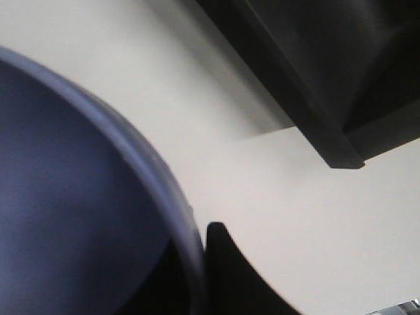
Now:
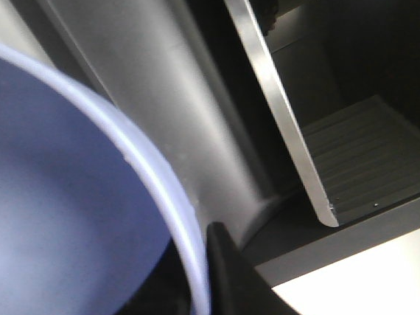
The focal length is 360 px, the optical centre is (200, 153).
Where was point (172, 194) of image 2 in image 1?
moved
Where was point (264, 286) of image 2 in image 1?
on the gripper
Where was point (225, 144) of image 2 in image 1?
out of view
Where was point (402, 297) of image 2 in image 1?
out of view
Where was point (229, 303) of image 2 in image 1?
on the gripper
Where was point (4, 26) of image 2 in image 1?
out of view
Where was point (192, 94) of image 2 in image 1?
out of view
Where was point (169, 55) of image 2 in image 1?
out of view
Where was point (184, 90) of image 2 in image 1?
out of view
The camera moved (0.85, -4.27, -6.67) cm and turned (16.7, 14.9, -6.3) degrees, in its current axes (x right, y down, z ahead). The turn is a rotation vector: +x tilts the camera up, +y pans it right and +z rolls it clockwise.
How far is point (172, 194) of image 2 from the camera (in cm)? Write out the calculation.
Same point in image 1: it moved, so can't triangulate
Estimated depth: about 9.6 cm
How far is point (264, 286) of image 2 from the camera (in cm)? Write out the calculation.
Same point in image 1: it moves with the camera, so can't triangulate
Estimated depth: about 7.8 cm
